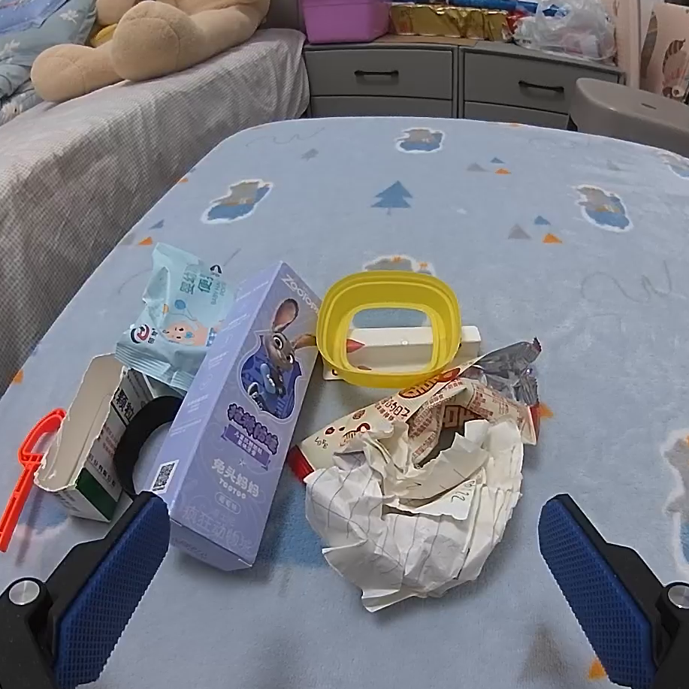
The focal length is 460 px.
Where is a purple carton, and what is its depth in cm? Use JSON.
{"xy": [227, 442], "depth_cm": 17.7}
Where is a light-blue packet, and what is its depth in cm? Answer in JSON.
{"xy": [185, 303], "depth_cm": 24.5}
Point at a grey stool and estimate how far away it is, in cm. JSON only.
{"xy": [615, 110], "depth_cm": 56.4}
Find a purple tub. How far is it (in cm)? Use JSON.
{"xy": [339, 12], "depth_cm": 102.8}
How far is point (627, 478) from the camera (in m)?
0.193
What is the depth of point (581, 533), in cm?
9.0
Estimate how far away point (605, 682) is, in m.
0.131
